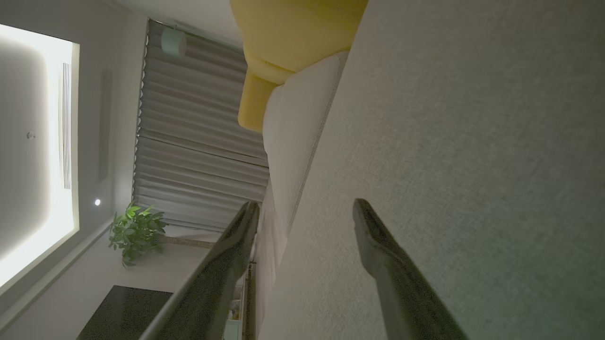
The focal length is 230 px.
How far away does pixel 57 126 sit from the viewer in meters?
2.126

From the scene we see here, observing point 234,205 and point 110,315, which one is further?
point 234,205

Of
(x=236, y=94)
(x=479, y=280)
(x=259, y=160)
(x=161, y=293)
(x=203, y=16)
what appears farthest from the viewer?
(x=259, y=160)

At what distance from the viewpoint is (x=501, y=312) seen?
10.4cm

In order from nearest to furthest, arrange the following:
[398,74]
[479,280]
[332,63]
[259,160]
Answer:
[479,280] < [398,74] < [332,63] < [259,160]

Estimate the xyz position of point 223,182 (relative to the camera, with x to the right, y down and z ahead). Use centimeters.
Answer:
(-130.7, -9.8, 381.1)

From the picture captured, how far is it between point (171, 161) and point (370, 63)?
3928mm

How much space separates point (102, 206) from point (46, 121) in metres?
1.761

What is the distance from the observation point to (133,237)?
2.968 meters

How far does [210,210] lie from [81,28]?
9.009 ft

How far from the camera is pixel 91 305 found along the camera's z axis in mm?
2330

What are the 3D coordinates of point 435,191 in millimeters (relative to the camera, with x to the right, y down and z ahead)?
(84, 2, 148)

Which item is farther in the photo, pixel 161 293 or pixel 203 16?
pixel 161 293

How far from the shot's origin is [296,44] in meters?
0.748

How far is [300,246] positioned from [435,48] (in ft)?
0.930

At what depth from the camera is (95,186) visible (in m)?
3.127

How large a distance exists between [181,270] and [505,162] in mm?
3649

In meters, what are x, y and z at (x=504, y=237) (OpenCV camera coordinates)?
(0.096, 0.023, 0.108)

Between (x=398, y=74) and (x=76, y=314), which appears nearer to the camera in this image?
(x=398, y=74)

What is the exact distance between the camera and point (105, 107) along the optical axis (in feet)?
9.600

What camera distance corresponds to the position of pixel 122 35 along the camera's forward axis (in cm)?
285.0

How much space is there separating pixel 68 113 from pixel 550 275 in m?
3.257

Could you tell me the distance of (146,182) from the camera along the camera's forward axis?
11.928 feet
